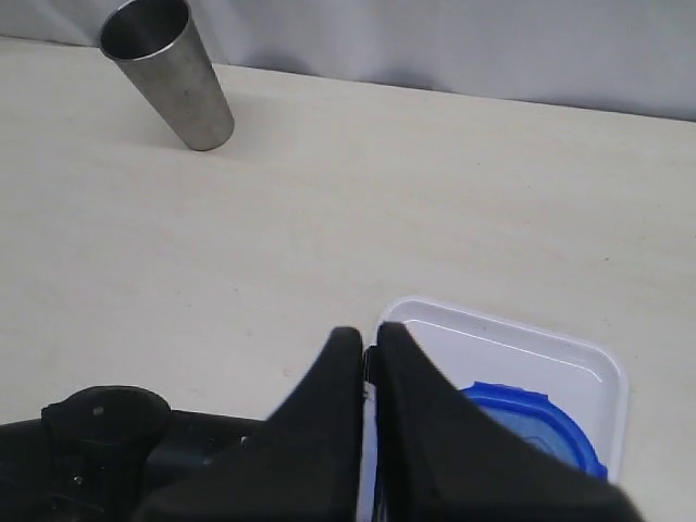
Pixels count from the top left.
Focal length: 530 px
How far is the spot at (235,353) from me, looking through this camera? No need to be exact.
around 48 cm
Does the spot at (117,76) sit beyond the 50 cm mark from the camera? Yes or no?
yes
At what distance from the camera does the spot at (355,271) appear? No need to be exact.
around 50 cm
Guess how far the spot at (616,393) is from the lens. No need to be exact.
around 40 cm
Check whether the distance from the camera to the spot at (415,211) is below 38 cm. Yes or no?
no
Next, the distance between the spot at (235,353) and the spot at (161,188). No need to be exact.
around 22 cm
